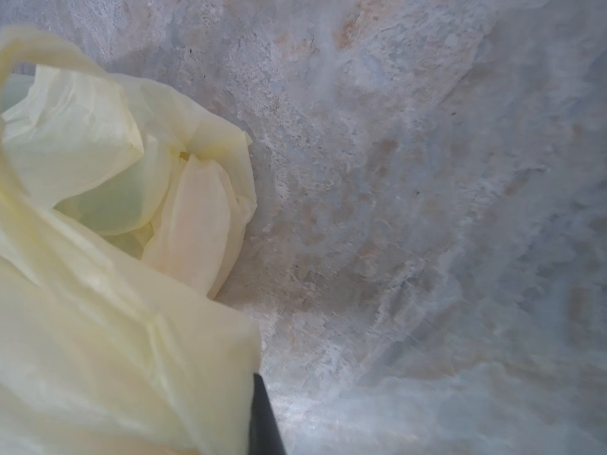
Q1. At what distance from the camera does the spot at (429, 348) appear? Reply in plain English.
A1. In camera coordinates, the spot at (429, 348) has a depth of 0.142 m.

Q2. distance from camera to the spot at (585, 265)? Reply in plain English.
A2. From the look of it, the spot at (585, 265) is 0.131 m from the camera.

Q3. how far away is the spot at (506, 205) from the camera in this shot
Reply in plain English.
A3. Along the camera's viewing axis, the spot at (506, 205) is 0.137 m out.

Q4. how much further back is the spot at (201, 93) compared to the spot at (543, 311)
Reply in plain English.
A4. From the viewpoint, the spot at (201, 93) is farther than the spot at (543, 311) by approximately 0.042 m.

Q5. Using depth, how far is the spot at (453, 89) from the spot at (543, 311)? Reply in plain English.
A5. The distance from the spot at (453, 89) to the spot at (543, 311) is 0.092 m.

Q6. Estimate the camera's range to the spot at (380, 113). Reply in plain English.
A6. The image puts the spot at (380, 113) at a depth of 0.149 m.

